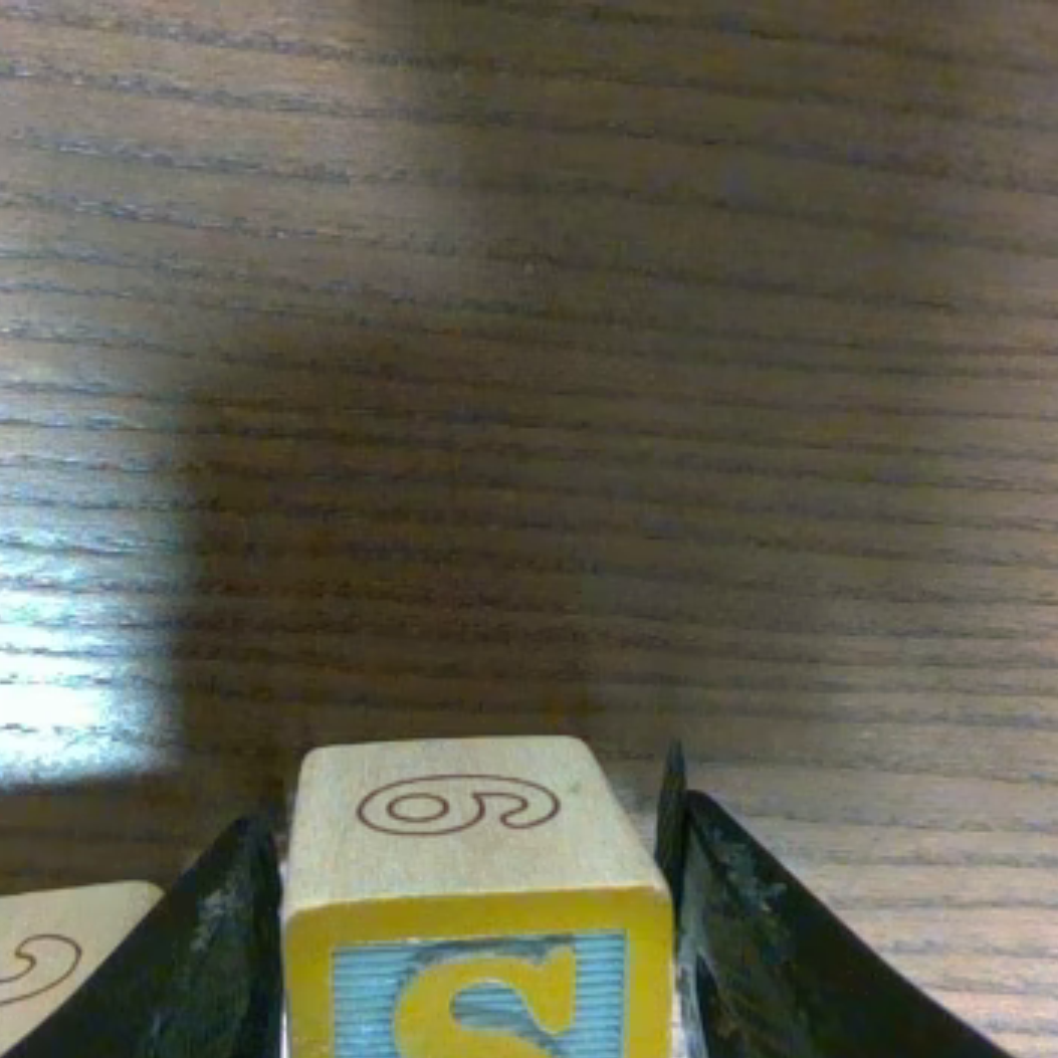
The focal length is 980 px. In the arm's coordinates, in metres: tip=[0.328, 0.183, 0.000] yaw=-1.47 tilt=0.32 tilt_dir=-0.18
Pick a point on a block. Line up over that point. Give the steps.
Block: at (477, 929)
Going straight down, the gripper lands at: (449, 896)
Offset right in the picture ~ 0.001 m
Offset up in the picture ~ 0.007 m (measured in the arm's xy plane; from this camera angle, the point appears below the landing spot)
Picture right, in the arm's axes = (cos(yaw), sin(yaw)) = (cos(-1.47), sin(-1.47)) = (0.101, -0.995)
Picture up, in the arm's axes = (-sin(yaw), cos(yaw)) = (0.995, 0.101)
Move = offset right * picture right + offset up * picture up = 0.001 * (0.101, -0.995) + 0.007 * (0.995, 0.101) = (0.007, 0.000) m
New position = tip + move = (0.328, 0.183) + (0.007, 0.000) = (0.335, 0.183) m
Length of the move = sqrt(0.007**2 + 0.000**2) = 0.007 m
Lined up before the move (within 0.02 m)? 0.007 < 0.02, so yes
